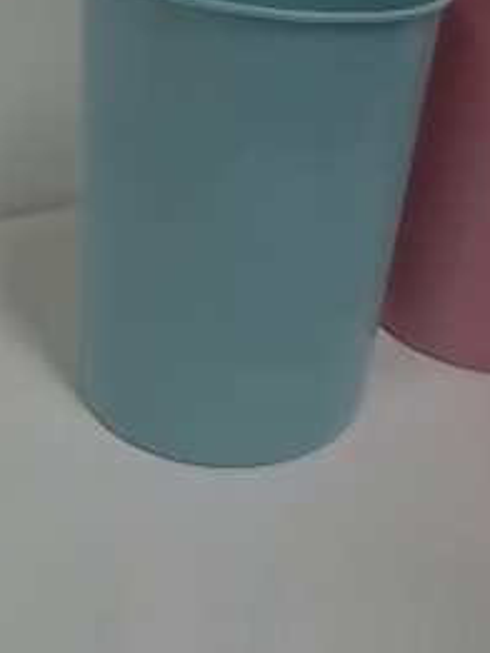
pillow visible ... nope
larger camera distance the spot at pixel 326,469 or the light blue bin at pixel 243,183 ... the spot at pixel 326,469
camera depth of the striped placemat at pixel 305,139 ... not in frame
